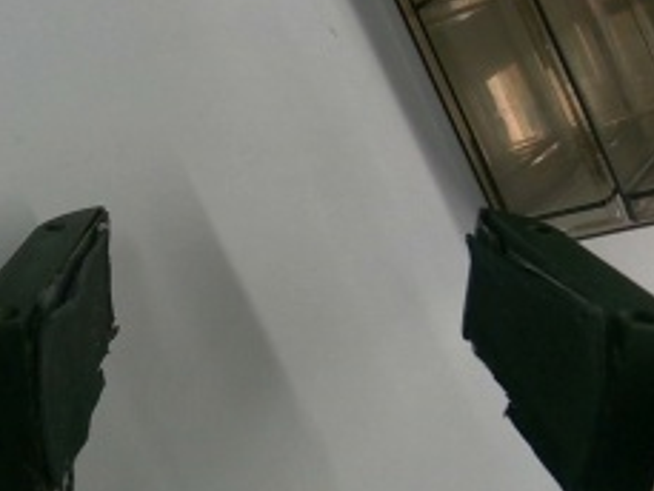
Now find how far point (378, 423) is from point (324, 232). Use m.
0.047m

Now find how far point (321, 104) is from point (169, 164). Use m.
0.051m

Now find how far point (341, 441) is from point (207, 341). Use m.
0.042m

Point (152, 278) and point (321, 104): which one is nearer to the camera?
point (152, 278)

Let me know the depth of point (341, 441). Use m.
0.145m

